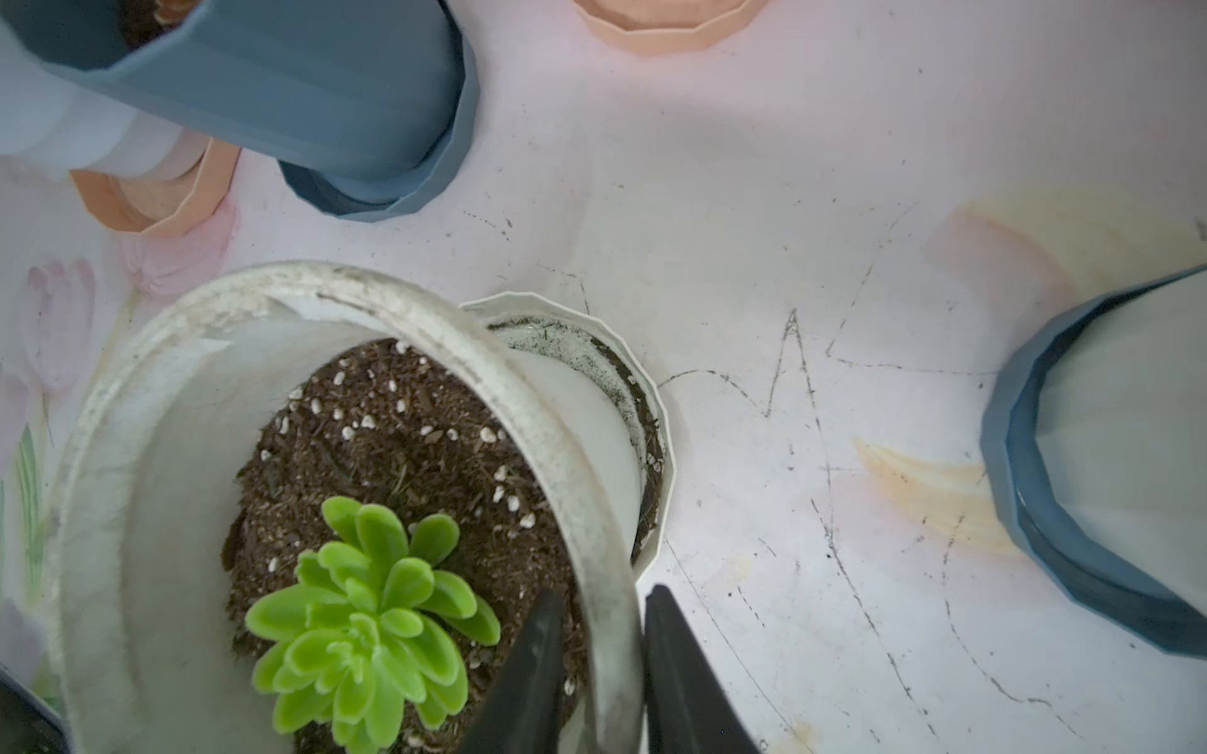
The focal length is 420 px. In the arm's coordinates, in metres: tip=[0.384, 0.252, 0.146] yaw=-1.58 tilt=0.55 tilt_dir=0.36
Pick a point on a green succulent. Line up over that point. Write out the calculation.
Green succulent: pixel (362, 653)
Spot straight below the gripper: (600, 609)
Error right in the image ≈ -0.063 m
Error up in the image ≈ -0.018 m
Image right, in the arm's axes = (cos(yaw), sin(yaw)) = (cos(-1.58), sin(-1.58)) = (-0.009, -1.000)
Image up, in the arm's axes = (-sin(yaw), cos(yaw)) = (1.000, -0.009)
Move = error right × image right + error up × image up = -0.063 × (-0.009, -1.000) + (-0.018) × (1.000, -0.009) = (-0.017, 0.063) m
Goal = tip + move = (0.384, 0.252) + (-0.017, 0.063) = (0.367, 0.315) m
Length of the move = √((-0.017)² + 0.063²) = 0.065 m
Lined up to begin with (within 0.02 m)? 0.065 ≥ 0.02, so no
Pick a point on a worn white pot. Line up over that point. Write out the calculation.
Worn white pot: pixel (157, 687)
Spot straight below the gripper: (600, 609)
Error right in the image ≈ -0.139 m
Error up in the image ≈ -0.039 m
Image right, in the arm's axes = (cos(yaw), sin(yaw)) = (cos(-1.58), sin(-1.58)) = (-0.009, -1.000)
Image up, in the arm's axes = (-sin(yaw), cos(yaw)) = (1.000, -0.009)
Move = error right × image right + error up × image up = -0.139 × (-0.009, -1.000) + (-0.039) × (1.000, -0.009) = (-0.038, 0.139) m
Goal = tip + move = (0.384, 0.252) + (-0.038, 0.139) = (0.346, 0.391) m
Length of the move = √((-0.038)² + 0.139²) = 0.144 m
Lined up to begin with (within 0.02 m)? 0.144 ≥ 0.02, so no
